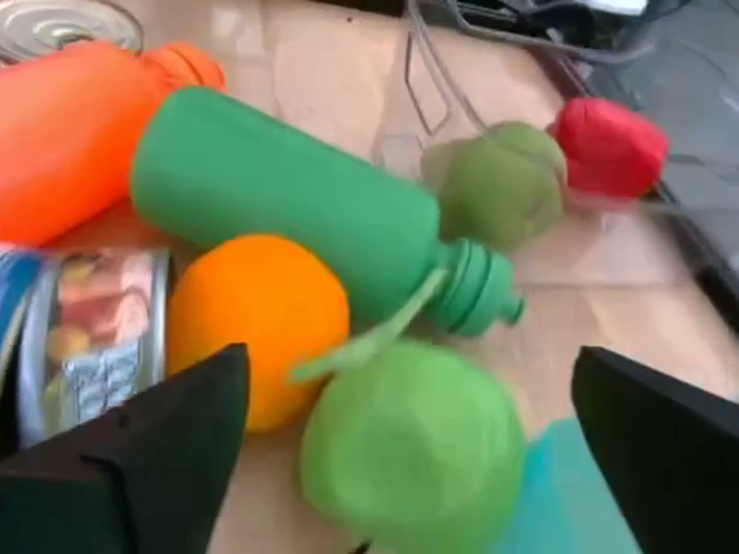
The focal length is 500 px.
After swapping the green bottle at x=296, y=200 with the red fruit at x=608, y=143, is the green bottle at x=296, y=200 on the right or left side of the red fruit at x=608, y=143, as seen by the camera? right
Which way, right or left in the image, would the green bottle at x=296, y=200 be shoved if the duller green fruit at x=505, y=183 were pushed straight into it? left
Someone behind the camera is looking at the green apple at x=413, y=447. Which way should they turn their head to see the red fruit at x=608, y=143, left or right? right
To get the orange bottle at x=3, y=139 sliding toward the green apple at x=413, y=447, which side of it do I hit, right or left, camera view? left
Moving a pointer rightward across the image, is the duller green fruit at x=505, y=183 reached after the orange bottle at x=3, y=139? yes
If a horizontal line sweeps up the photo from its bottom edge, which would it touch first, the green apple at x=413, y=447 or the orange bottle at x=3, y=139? the green apple
